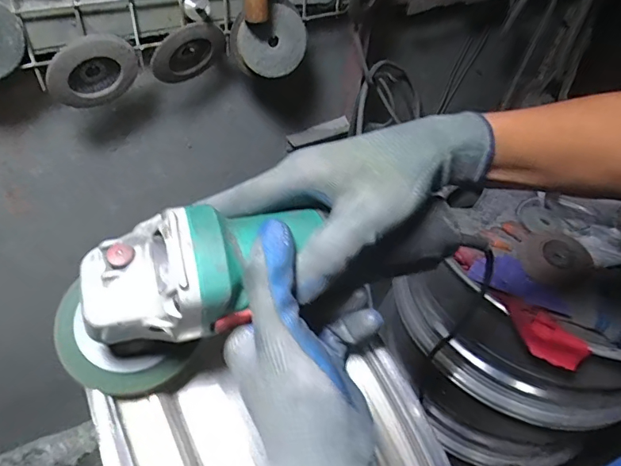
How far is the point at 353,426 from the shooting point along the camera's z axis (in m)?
0.25

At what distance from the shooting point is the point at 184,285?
247 mm

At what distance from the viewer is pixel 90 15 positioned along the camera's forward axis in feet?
1.46

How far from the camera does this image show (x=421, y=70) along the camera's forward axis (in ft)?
3.03

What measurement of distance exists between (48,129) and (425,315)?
26.48 inches

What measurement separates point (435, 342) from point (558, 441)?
0.933ft

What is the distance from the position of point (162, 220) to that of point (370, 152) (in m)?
0.14

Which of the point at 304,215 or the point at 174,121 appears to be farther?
the point at 174,121

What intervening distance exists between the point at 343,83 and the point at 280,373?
612 millimetres

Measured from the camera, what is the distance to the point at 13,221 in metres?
0.60

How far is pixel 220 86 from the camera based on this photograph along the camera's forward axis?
0.62 meters

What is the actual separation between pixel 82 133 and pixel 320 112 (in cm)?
40.9

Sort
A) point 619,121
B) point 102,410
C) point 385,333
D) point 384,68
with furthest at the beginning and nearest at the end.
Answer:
point 385,333, point 384,68, point 619,121, point 102,410

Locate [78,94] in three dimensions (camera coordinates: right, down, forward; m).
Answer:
(-0.259, -0.155, 0.479)

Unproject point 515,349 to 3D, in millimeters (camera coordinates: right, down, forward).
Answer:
(308, 173, 702)

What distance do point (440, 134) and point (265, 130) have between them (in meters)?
0.46

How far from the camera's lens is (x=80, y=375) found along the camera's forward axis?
0.968ft

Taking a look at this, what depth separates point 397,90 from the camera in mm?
774

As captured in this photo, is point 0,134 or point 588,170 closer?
point 588,170

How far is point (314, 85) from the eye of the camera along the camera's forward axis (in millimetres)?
752

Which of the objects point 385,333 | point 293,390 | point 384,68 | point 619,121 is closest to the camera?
point 293,390

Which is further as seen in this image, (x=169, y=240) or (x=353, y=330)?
(x=353, y=330)

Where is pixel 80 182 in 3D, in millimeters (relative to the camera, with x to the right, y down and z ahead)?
(-323, -72, 613)
